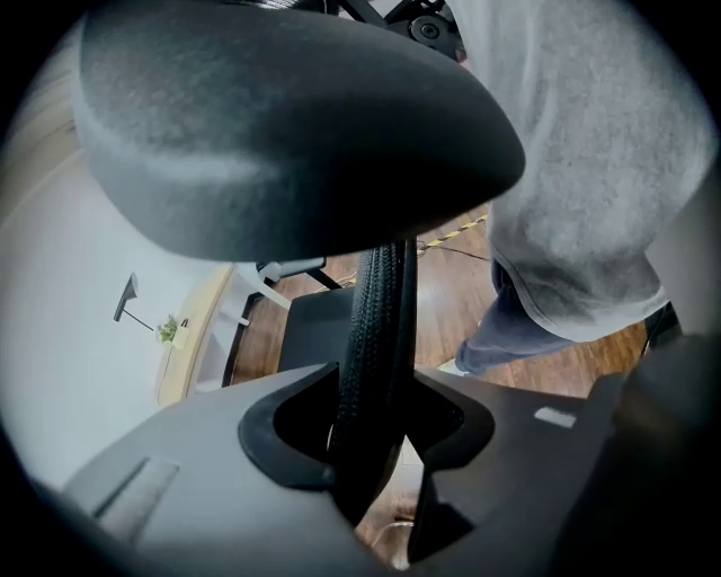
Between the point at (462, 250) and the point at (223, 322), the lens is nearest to the point at (462, 250).
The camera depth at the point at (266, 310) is 5.6 ft.
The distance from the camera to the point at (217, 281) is 2.7 ft.
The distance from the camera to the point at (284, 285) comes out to 5.9 ft.
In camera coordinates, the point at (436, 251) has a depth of 4.0 ft.
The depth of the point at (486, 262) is 3.3 ft.
